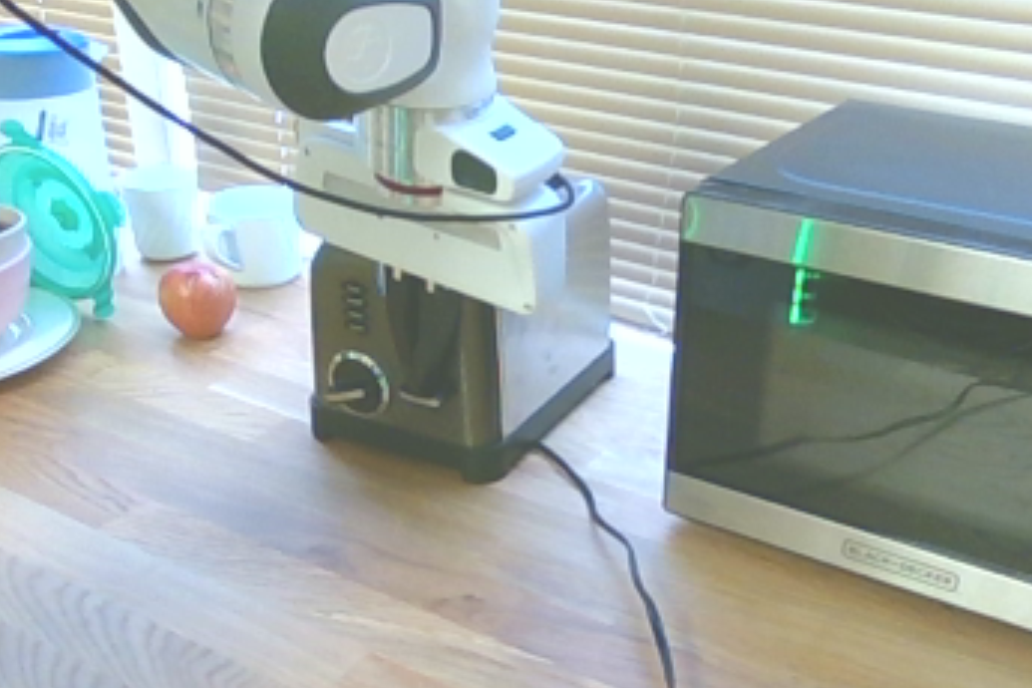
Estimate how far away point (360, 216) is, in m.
0.778
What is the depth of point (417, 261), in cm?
77.1
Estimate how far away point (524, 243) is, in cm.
71.1
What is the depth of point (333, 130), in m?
0.772
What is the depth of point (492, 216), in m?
0.720
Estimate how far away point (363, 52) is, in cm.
60.7
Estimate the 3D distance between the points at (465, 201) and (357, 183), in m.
0.096
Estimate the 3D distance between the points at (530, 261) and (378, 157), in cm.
11.0
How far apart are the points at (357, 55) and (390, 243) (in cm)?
18.2
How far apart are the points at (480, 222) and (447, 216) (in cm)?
2.5
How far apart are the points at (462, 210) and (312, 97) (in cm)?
14.6
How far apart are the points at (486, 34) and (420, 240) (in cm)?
14.0
